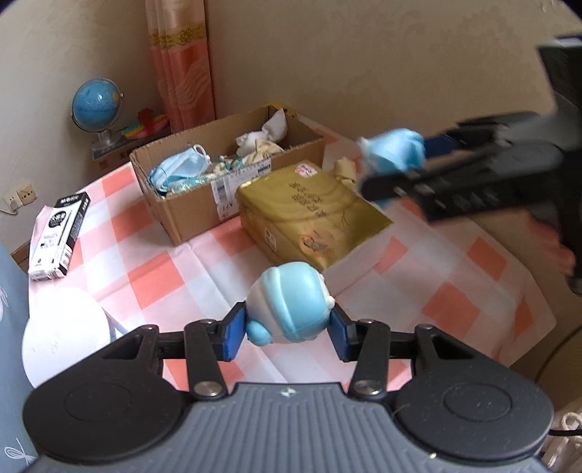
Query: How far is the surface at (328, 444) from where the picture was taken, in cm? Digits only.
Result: 4
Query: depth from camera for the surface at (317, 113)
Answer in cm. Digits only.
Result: 50
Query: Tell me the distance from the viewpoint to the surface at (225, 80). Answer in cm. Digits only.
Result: 71
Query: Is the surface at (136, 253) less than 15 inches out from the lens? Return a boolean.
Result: true
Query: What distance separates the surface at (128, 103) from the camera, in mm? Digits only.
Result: 921
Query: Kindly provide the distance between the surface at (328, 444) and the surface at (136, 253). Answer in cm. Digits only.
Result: 31
